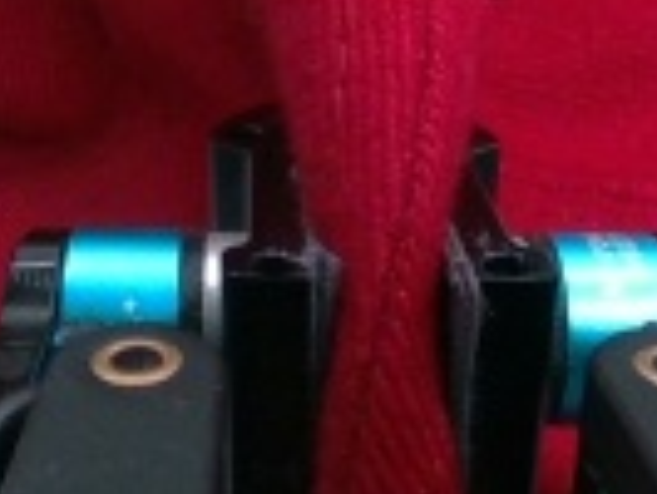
The depth of the spot at (402, 328) is 8.6 cm.
Of the spot at (37, 298) and the spot at (600, 66), the shallower in depth is the spot at (37, 298).
From where the picture was taken, the spot at (333, 229) is about 8.7 cm away.
Between the spot at (471, 417) and the spot at (150, 111), the more distant from the lens is the spot at (150, 111).
